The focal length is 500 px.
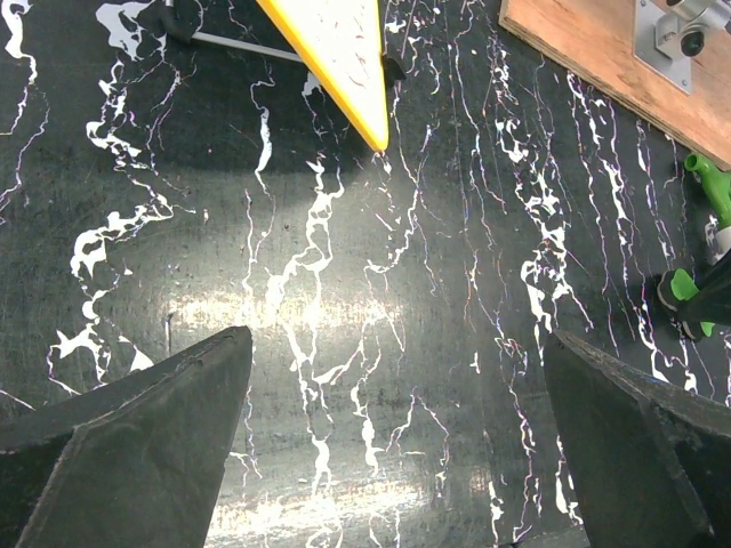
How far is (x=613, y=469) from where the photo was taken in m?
0.096

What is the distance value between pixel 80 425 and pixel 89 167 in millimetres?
262

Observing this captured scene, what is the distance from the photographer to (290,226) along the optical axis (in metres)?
0.338

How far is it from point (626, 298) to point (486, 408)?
0.200 m

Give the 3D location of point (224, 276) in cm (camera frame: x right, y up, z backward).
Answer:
(-8.7, -0.2, -31.3)

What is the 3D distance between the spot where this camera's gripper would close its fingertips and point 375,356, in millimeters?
195

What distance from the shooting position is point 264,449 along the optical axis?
0.980 feet

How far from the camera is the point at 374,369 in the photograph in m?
0.338

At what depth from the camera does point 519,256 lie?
0.413 meters

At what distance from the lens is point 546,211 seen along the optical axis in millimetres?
438

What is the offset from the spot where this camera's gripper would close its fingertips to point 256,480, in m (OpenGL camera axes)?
(-0.072, -0.102, -0.144)

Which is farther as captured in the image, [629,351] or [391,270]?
[629,351]

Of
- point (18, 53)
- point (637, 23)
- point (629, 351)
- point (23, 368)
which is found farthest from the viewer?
point (637, 23)

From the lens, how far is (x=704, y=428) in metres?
0.070

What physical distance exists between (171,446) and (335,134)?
30.0cm

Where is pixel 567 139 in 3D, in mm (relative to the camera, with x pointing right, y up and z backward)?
(199, 132, -472)

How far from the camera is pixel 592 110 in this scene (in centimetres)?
50.0

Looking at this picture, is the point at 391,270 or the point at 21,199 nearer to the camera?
the point at 21,199

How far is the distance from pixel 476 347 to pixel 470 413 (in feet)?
0.164

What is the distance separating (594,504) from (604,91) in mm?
518

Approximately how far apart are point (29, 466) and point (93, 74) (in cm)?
30.9

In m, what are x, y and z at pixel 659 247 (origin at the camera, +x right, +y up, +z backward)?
(0.309, 0.028, -0.495)

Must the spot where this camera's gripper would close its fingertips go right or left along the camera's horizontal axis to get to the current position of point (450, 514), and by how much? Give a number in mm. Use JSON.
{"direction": "right", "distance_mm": 50}

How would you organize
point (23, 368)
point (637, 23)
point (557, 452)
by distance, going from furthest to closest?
point (637, 23)
point (557, 452)
point (23, 368)

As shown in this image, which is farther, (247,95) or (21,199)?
(247,95)

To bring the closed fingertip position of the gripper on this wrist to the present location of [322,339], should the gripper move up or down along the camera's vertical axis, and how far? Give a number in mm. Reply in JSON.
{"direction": "down", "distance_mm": 24}

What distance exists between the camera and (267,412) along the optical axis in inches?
11.99
